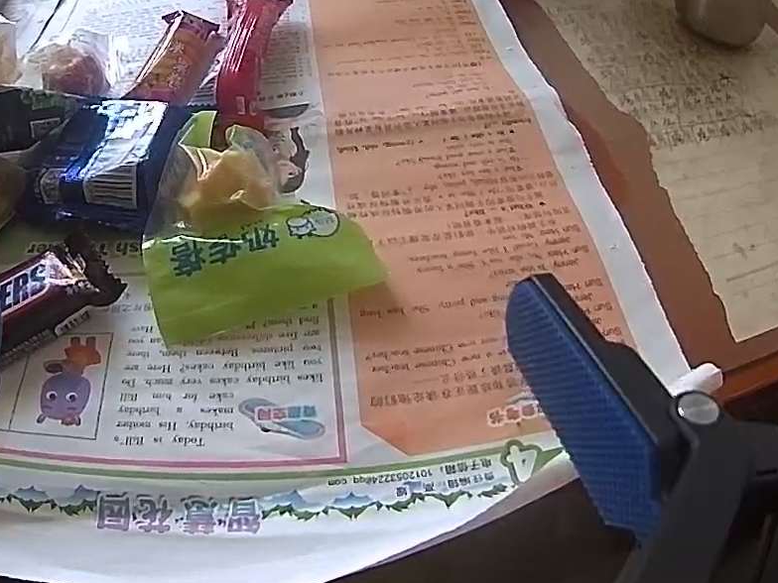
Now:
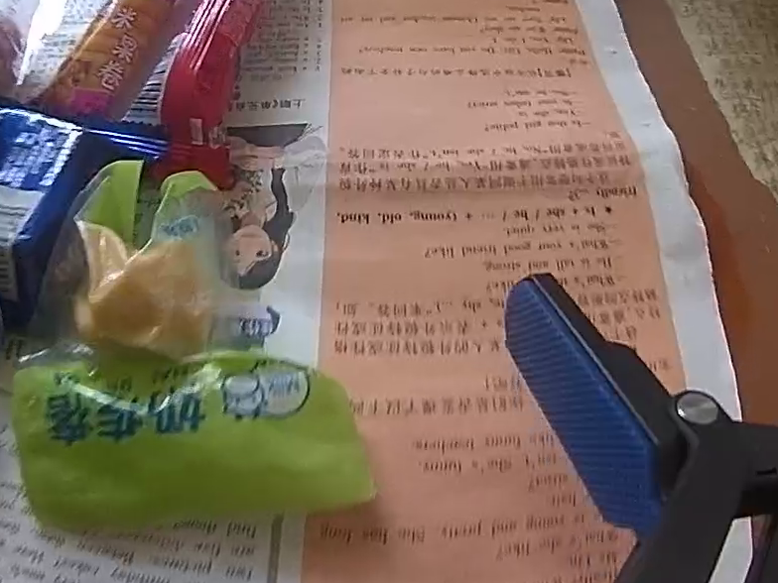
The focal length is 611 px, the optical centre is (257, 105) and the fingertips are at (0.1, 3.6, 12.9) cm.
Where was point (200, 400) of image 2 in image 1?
[274, 231]
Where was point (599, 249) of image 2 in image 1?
[509, 152]
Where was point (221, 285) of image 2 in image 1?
[274, 181]
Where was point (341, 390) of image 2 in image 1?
[358, 226]
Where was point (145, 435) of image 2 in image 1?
[242, 255]
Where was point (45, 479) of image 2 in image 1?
[172, 304]
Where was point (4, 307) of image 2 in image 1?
[127, 212]
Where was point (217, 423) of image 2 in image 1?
[287, 241]
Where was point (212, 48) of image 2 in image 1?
[244, 58]
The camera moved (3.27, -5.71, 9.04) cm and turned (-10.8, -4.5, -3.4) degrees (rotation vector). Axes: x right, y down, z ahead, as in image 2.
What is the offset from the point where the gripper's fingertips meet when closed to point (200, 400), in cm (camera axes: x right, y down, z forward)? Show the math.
In image 1: (274, 231)
Lens distortion: too large to triangulate
Depth ≈ 11.6 cm
Right of the camera ≈ -1.2 cm
Down from the camera ≈ 6.1 cm
Offset = (right, down, depth) − fingertips = (-1.2, 6.1, 11.6) − (0.1, 3.6, 12.9) = (-1.3, 2.5, -1.3) cm
Would the fingertips close on that exact spot? no
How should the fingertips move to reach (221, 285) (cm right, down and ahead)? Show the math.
In image 1: (274, 181)
Lens distortion: small
Without the rotation = (274, 181) rotated by (10.8, 4.5, 3.4) degrees = (321, 68)
Disparity in y = 68 − 285 = -217 px
Pixels from centre = 68 − 105 = -37 px
Depth = (focal length × move down − pixels from centre × move ahead) / disparity = (611 × (-5.71) − (-37) × 9.04) / (-217) = (-3488.81 − (-334.48)) / (-217) = -3154.33 / (-217) = 14.5 cm
Right of the camera ≈ -0.9 cm
Down from the camera ≈ 4.5 cm
Offset = (right, down, depth) − fingertips = (-0.9, 4.5, 14.5) − (0.1, 3.6, 12.9) = (-1.0, 0.9, 1.6) cm
Would the fingertips close on that exact spot? maybe
